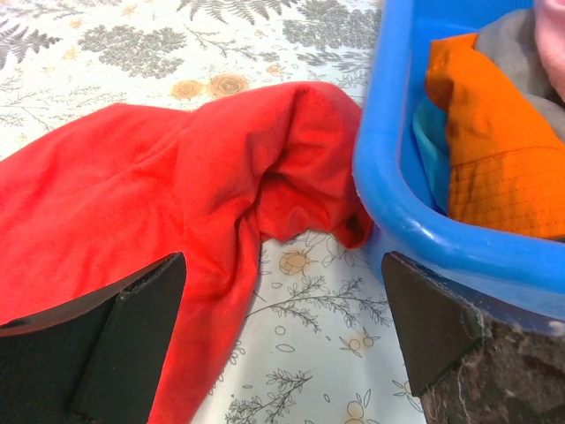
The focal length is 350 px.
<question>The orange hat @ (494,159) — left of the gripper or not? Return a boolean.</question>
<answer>false</answer>
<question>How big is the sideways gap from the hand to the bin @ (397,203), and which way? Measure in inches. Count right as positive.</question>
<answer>1.6</answer>
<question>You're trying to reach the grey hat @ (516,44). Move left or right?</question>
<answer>right</answer>
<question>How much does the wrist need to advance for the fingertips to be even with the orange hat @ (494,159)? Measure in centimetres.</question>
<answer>6.6</answer>
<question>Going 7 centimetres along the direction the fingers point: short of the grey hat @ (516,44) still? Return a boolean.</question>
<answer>true</answer>
